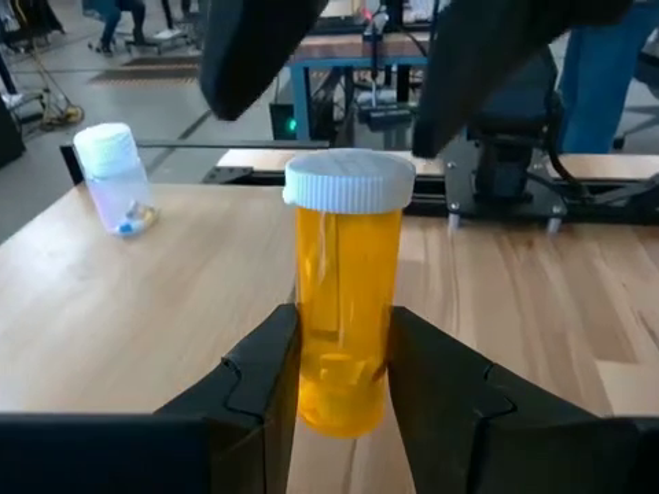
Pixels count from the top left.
the yellow bottle at x=345, y=297 depth ... 0.09 meters
est. distance the surface at x=175, y=39 to the yellow bottle at x=345, y=297 ... 5.85 meters
closer to viewer the surface at x=175, y=39 vs the surface at x=398, y=273 ... the surface at x=398, y=273
farther from camera (the surface at x=94, y=78 vs the surface at x=456, y=288) ... the surface at x=94, y=78
depth at the surface at x=30, y=194 ... 2.52 meters
the surface at x=387, y=261 z distance from camera ... 0.09 meters
